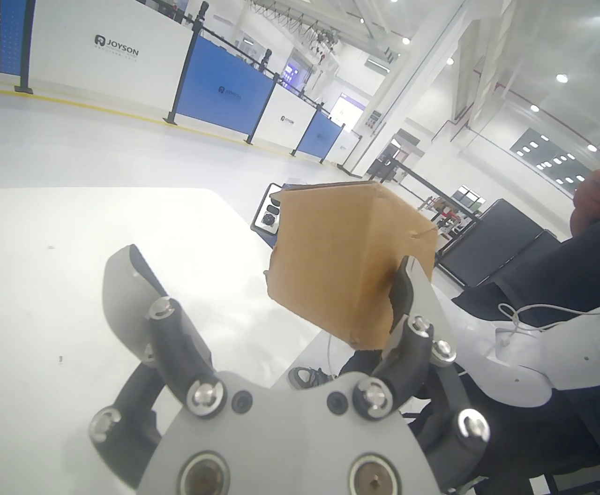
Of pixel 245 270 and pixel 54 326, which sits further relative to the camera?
pixel 245 270

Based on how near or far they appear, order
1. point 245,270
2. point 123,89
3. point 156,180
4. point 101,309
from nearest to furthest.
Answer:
point 101,309, point 245,270, point 156,180, point 123,89

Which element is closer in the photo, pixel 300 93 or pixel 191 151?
pixel 191 151

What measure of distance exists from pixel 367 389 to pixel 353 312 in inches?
2.56

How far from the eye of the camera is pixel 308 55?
5.486 metres

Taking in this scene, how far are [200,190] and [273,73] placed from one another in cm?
378.1

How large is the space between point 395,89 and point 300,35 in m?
2.651

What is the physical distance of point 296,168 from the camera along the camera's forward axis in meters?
4.385

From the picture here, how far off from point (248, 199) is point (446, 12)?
603.0 cm

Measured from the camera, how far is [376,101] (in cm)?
541.7

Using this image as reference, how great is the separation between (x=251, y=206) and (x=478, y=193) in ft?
22.837

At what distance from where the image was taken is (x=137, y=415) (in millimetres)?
71

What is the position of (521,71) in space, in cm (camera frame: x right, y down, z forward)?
(563.1, -430.5, 476.5)

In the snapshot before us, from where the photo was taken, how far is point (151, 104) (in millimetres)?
2695

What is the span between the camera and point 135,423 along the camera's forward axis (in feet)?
0.223

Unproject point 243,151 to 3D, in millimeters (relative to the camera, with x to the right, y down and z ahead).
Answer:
(-776, -1560, 3614)

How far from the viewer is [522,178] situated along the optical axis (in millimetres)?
5486

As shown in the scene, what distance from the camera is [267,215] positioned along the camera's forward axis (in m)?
0.291

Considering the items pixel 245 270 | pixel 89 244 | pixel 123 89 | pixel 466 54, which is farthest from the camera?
pixel 466 54

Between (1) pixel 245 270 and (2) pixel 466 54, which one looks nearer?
(1) pixel 245 270

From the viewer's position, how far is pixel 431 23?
437.2cm

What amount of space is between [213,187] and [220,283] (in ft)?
6.656

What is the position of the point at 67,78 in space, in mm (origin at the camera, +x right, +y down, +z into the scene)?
(-2257, -1702, 2004)
